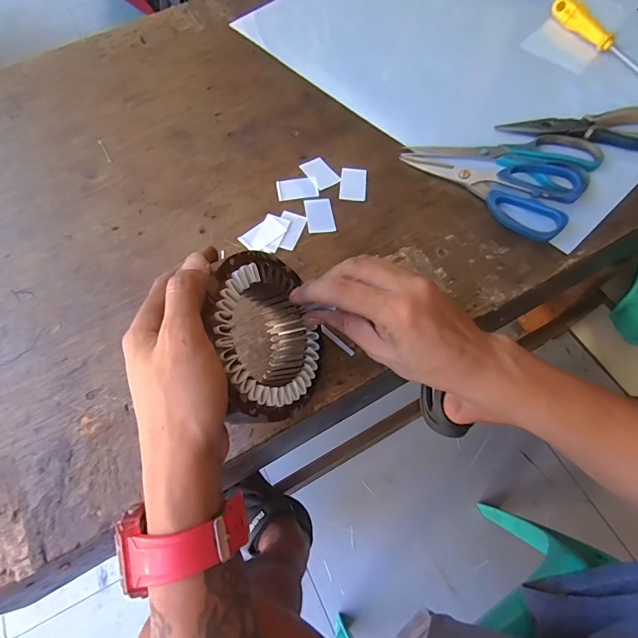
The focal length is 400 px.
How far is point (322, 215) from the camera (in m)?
0.417
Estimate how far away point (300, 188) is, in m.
0.439
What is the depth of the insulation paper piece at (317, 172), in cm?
44.6
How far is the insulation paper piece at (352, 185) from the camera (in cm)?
43.5
